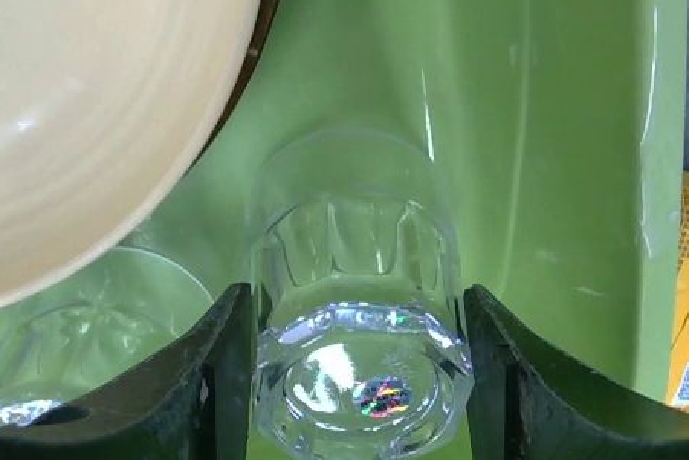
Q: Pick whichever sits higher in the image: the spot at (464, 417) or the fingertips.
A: The fingertips
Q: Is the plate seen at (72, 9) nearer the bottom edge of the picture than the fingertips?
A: No
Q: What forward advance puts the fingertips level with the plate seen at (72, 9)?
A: 2.0 inches
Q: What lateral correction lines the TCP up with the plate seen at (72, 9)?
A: Left 2.7 inches
